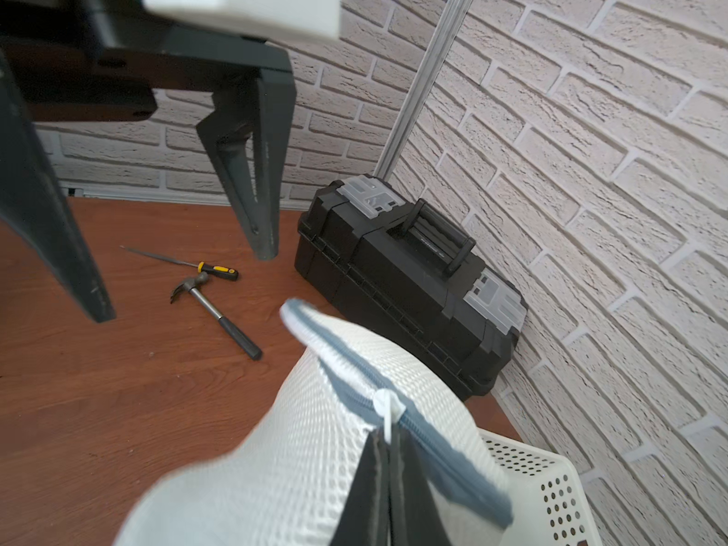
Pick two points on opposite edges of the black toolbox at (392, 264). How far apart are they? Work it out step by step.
Physical span ≈ 39.1 cm
Endpoints: (310, 206), (513, 349)
Span in pixels = √((513 - 310)² + (349 - 206)²) = 248 px
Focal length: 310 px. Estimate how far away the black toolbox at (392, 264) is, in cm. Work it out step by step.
Distance = focal length · physical span / span in pixels = 310 · 39.1 / 248 = 48.9 cm
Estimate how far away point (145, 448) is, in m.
0.338
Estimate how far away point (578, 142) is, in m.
0.537
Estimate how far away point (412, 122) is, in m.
0.843
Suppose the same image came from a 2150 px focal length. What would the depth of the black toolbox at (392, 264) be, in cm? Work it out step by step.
Distance = focal length · physical span / span in pixels = 2150 · 39.1 / 248 = 339.0 cm
